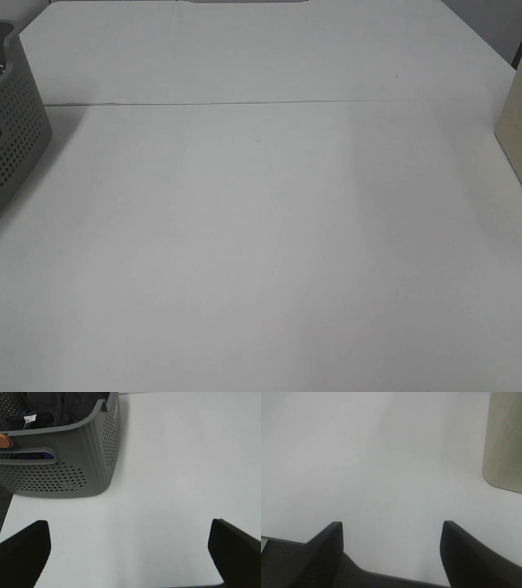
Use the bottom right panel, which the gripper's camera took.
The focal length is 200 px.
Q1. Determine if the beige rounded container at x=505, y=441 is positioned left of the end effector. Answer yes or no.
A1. No

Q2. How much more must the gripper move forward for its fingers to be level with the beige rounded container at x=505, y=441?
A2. 20.1 centimeters

